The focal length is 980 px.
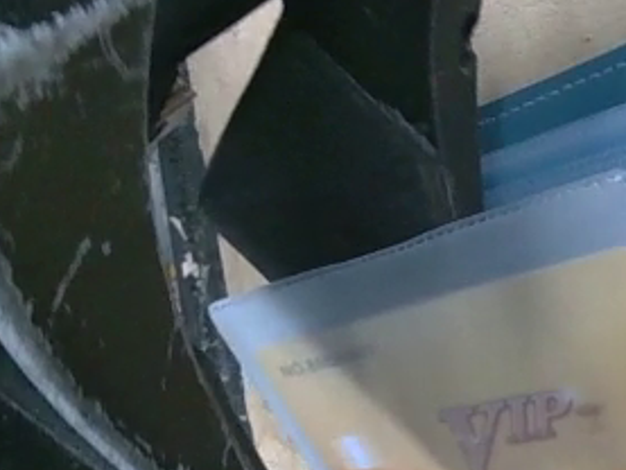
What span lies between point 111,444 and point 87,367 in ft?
0.04

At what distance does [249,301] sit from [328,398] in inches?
0.94

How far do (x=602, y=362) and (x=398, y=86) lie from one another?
0.177 ft

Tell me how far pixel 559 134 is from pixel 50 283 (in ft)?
0.36

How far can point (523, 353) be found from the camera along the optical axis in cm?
16.1

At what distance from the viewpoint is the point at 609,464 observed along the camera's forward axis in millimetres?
160

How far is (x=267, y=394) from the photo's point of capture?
0.20 m

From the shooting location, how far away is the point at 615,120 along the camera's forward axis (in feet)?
0.55

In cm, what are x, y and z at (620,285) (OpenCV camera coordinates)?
(4.7, 0.8, 14.6)

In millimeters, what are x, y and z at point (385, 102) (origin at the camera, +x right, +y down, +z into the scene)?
(12, -20, 154)

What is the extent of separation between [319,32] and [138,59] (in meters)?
0.07

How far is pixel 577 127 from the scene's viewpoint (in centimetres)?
17.3

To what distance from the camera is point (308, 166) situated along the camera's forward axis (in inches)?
6.77

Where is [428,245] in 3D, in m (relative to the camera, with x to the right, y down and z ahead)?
(0.020, 0.002, 0.164)

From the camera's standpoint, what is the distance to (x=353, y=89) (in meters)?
0.16

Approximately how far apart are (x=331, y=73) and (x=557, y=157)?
0.04m

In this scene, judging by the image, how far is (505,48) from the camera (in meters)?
0.20

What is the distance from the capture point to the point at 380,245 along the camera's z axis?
0.17 meters
